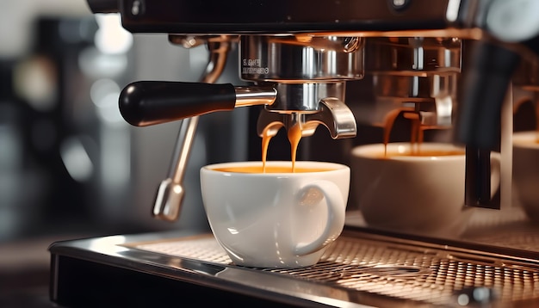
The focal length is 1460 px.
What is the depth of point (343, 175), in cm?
92.4
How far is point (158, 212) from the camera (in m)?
0.982
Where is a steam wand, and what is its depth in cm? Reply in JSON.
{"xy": [185, 144], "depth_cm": 98.9}
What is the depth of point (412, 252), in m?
0.968
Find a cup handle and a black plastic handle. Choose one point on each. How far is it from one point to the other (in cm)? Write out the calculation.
Cup handle: pixel (332, 213), depth ≈ 90.0 cm
Black plastic handle: pixel (172, 101), depth ≈ 84.0 cm
Offset across the image ≈ 11.6 cm
Depth offset = 90.0 - 84.0 = 6.0 cm
Straight-line distance = sqrt(offset across the image^2 + depth offset^2) = sqrt(11.6^2 + 6.0^2) = 13.1 cm
